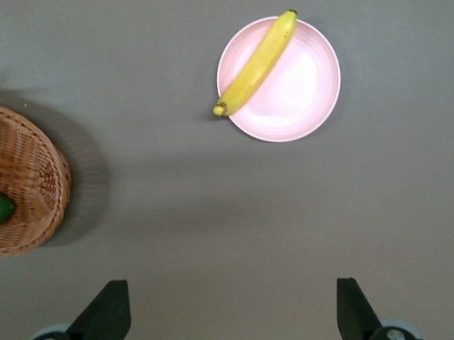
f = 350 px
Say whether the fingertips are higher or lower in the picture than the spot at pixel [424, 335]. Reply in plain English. The fingertips are higher in the picture.
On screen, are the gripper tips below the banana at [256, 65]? Yes.
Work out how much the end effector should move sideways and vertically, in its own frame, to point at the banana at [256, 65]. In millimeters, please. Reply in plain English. To line the gripper up with the banana at [256, 65] in its own frame, it should move 15 mm to the right and 153 mm up.
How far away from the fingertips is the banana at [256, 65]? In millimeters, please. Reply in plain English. From the end effector fingertips to the banana at [256, 65] it is 414 mm.
